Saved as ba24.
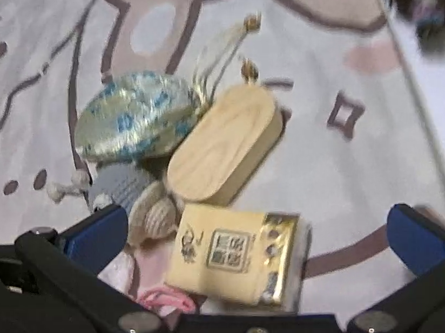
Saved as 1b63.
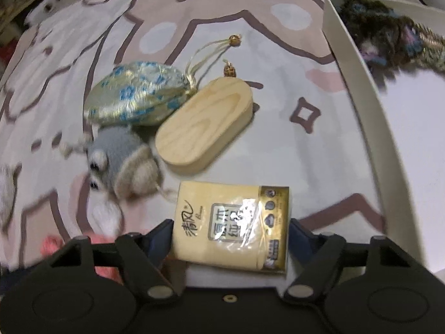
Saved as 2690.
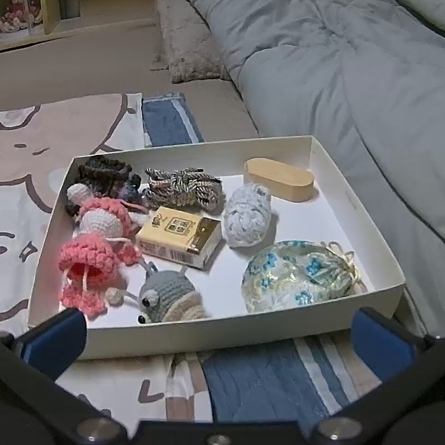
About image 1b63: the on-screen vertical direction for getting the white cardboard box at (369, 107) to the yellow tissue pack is down
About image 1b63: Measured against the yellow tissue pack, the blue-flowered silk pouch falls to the left in the image.
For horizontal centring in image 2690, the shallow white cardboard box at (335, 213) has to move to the left.
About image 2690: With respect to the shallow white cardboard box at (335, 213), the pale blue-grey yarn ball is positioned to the left in the frame.
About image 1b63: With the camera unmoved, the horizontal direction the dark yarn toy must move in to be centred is left.
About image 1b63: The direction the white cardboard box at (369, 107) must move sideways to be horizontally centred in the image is left.
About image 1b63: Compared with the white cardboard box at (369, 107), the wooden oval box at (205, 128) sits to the left in the photo.
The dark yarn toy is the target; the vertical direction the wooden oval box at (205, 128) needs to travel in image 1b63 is up.
